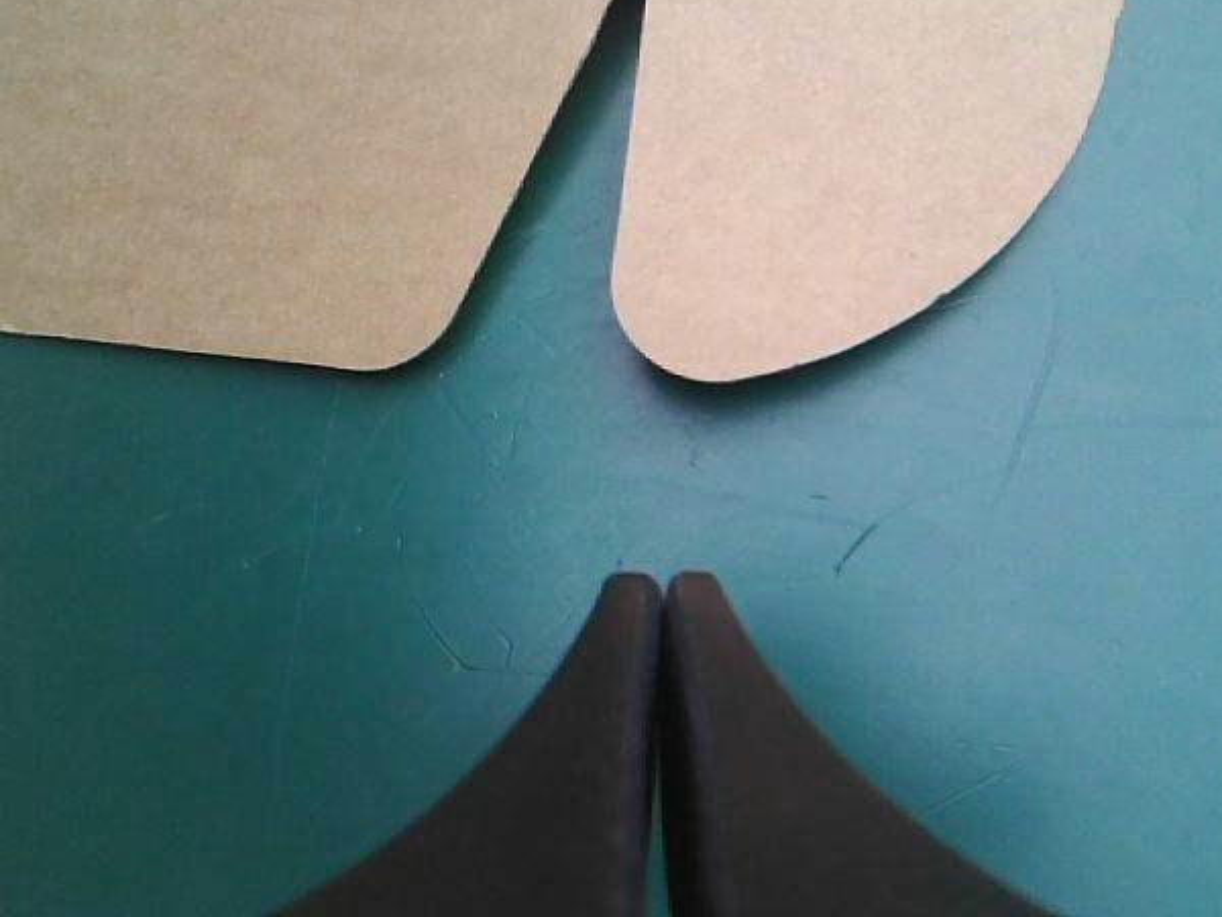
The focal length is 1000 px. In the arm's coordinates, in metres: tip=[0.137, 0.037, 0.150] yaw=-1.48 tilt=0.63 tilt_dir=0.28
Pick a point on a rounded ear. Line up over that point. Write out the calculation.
Rounded ear: at (856, 166)
Spot straight below the gripper: (704, 644)
Gap right in the image ≈ 0.031 m
Gap up in the image ≈ 0.095 m
Image right, in the arm's axes = (cos(yaw), sin(yaw)) = (cos(-1.48), sin(-1.48)) = (0.091, -0.996)
Image up, in the arm's axes = (-sin(yaw), cos(yaw)) = (0.996, 0.091)
Move = gap right * image right + gap up * image up = 0.031 * (0.091, -0.996) + 0.095 * (0.996, 0.091) = (0.097, -0.022) m
New position = tip + move = (0.137, 0.037) + (0.097, -0.022) = (0.234, 0.015) m
Distance to move = sqrt(0.097^2 + (-0.022)^2) = 0.099 m
Already lined up (within 0.02 m)? 0.099 >= 0.02, so no
